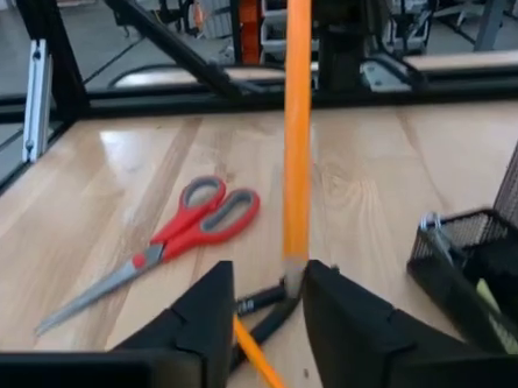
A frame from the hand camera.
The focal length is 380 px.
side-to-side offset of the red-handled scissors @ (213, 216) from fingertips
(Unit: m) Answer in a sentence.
To line the gripper up with the red-handled scissors @ (213, 216), it needs to move 0.025 m to the left.

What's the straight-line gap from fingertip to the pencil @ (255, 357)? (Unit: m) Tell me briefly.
Distance from the fingertips to the pencil @ (255, 357): 0.105 m.

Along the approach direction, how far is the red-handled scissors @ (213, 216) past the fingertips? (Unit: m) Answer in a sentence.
Depth-wise, along the approach, the red-handled scissors @ (213, 216) lie in front of the fingers by 0.189 m.

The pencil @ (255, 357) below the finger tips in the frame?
Yes.

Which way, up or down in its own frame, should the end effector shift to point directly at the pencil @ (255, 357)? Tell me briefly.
It's down.

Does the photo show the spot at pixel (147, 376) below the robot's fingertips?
Yes.

